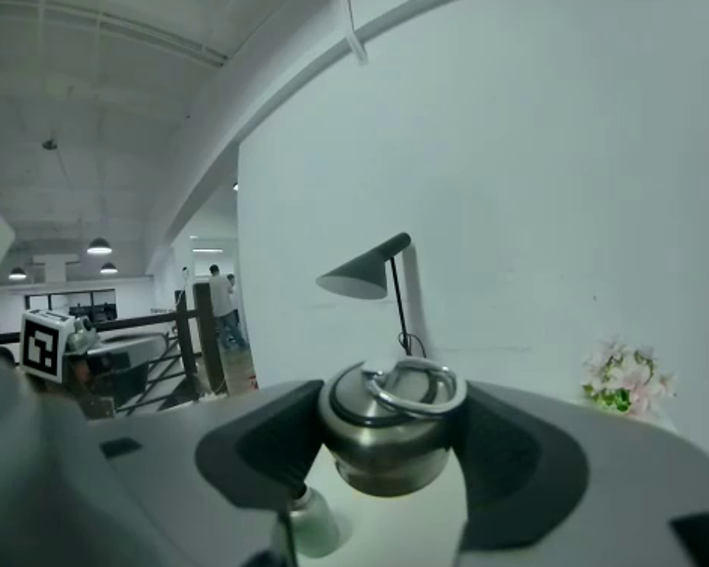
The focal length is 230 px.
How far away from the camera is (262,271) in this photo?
1.192 metres

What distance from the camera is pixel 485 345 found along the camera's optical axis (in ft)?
1.768

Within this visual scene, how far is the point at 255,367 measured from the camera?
135.5 centimetres

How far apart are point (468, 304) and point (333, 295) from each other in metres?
0.495

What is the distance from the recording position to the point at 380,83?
673mm

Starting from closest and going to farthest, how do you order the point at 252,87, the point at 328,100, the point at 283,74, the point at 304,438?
the point at 304,438
the point at 328,100
the point at 283,74
the point at 252,87

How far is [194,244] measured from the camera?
4.537 m

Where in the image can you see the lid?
[357, 393]

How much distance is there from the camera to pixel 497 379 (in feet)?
1.706

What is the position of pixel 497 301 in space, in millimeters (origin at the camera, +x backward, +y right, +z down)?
(-513, 365, 51)

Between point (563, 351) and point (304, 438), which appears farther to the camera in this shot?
point (563, 351)

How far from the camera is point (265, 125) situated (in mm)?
1169

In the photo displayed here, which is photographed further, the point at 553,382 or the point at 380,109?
the point at 380,109

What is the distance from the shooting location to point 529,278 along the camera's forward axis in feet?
1.506

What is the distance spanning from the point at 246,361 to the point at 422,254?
4012mm

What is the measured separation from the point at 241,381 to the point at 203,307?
1.280 metres

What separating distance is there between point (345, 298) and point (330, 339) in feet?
0.629

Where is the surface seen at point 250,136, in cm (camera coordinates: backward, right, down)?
(-129.4, -72.0, -96.7)
